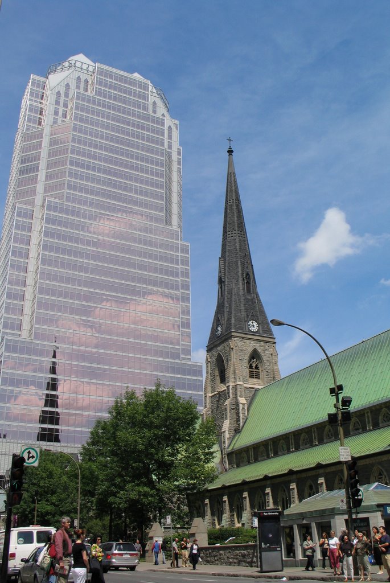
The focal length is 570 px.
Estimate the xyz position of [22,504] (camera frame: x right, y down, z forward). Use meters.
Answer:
(-20.03, 24.76, 65.62)

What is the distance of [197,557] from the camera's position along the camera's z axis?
99.8ft

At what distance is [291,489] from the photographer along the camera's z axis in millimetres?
43938

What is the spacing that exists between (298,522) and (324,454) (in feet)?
51.1

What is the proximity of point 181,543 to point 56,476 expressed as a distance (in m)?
34.2

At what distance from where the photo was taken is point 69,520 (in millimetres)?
14297

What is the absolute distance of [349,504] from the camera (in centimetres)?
1920

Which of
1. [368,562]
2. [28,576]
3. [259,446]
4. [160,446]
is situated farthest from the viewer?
[259,446]

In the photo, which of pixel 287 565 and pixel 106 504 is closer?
pixel 287 565

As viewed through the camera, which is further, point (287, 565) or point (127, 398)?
point (127, 398)

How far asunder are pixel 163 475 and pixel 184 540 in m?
11.9

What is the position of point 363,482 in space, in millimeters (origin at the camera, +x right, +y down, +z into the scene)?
(11507, 13043, 38594)

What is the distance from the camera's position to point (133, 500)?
44.2 meters

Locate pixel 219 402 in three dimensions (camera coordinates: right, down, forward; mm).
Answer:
(3054, 13883, 70500)

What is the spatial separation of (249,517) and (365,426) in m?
13.9

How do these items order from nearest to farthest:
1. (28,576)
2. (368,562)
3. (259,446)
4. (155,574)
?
(28,576)
(368,562)
(155,574)
(259,446)

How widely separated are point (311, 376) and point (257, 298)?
76.6ft

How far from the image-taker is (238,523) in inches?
2069

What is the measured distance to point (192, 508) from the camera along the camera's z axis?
61.3m

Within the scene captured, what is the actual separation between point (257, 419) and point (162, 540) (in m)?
22.2

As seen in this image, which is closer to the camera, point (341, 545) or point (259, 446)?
point (341, 545)

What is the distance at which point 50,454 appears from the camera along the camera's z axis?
71.4 m

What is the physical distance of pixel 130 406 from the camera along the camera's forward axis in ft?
159
